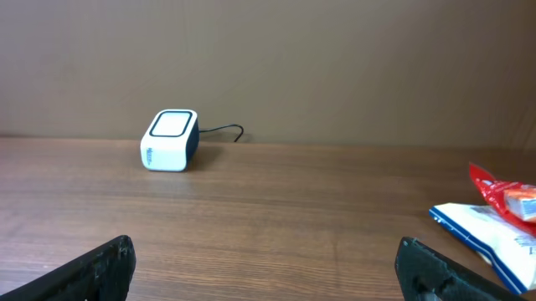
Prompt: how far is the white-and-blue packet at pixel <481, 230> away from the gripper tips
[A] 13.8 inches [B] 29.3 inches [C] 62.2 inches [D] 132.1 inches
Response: A

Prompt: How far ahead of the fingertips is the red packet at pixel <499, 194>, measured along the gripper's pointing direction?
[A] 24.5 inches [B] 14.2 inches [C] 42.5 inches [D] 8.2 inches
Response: D

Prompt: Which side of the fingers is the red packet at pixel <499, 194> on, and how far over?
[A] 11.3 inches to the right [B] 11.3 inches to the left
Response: A

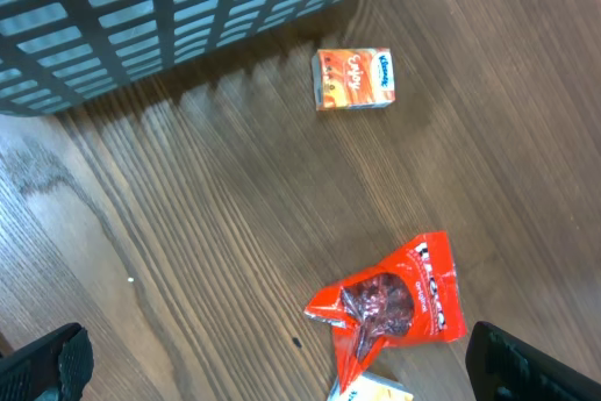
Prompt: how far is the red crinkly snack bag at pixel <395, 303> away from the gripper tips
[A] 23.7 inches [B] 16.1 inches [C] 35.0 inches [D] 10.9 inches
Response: D

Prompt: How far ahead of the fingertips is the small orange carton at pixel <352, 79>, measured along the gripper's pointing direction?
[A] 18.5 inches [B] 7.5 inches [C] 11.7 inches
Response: C

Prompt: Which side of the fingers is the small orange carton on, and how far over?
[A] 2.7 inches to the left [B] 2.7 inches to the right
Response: B

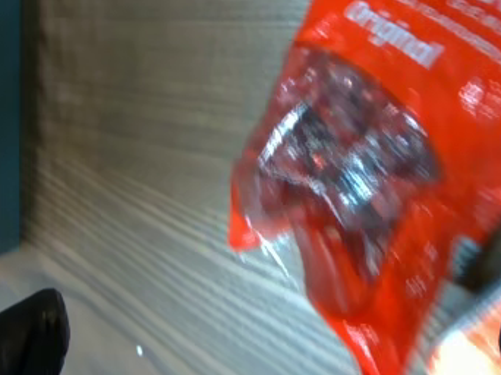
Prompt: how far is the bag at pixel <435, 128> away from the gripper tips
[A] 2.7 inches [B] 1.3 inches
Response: A

